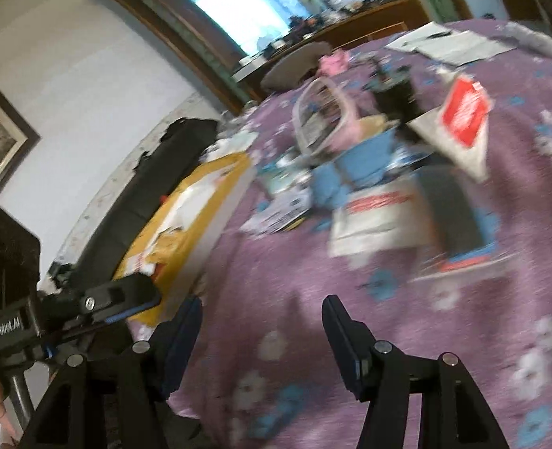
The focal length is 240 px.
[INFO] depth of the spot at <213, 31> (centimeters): 122
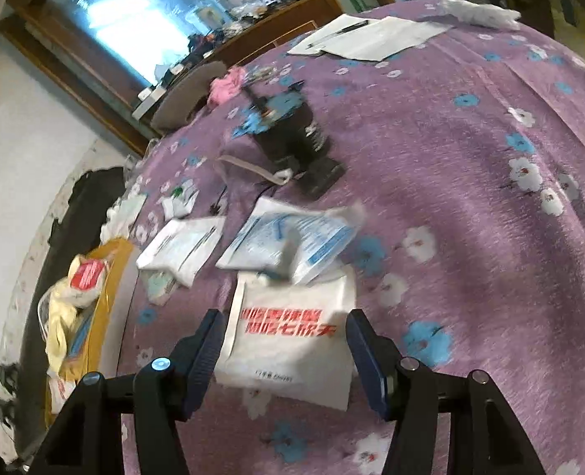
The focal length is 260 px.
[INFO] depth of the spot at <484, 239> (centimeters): 10
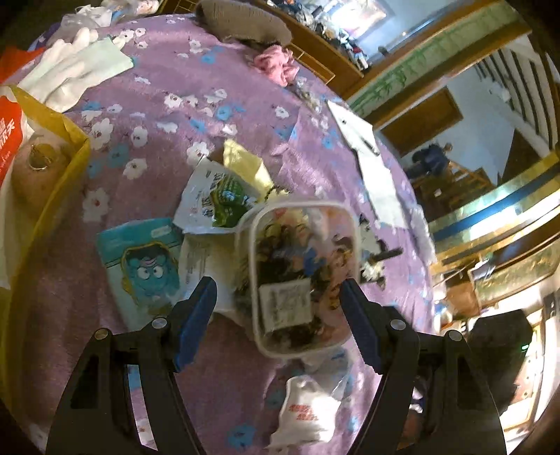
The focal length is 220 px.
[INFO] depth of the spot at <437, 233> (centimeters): 176
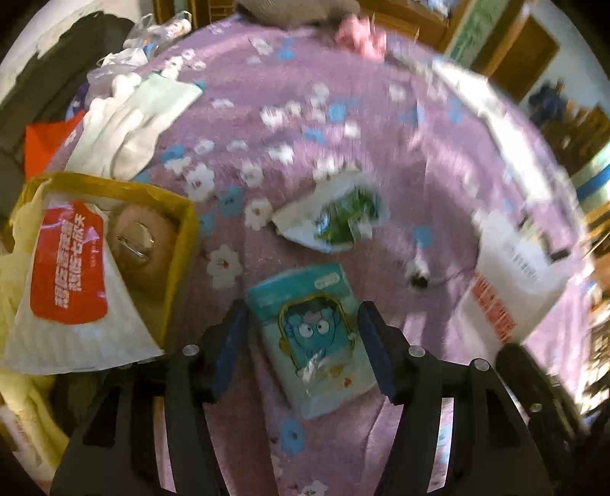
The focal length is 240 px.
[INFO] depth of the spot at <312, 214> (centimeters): 14
